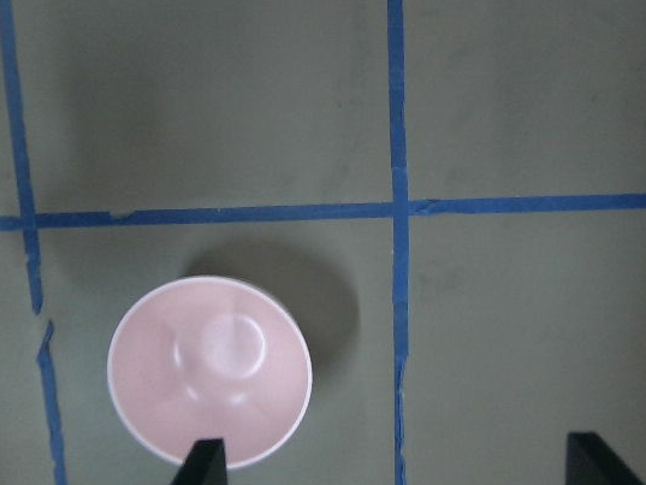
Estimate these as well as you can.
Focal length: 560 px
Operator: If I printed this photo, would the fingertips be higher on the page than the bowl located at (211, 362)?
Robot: no
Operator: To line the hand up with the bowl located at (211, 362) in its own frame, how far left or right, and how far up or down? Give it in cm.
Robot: 11 centimetres left; 4 centimetres down
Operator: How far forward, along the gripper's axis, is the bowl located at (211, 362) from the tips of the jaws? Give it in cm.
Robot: around 21 centimetres
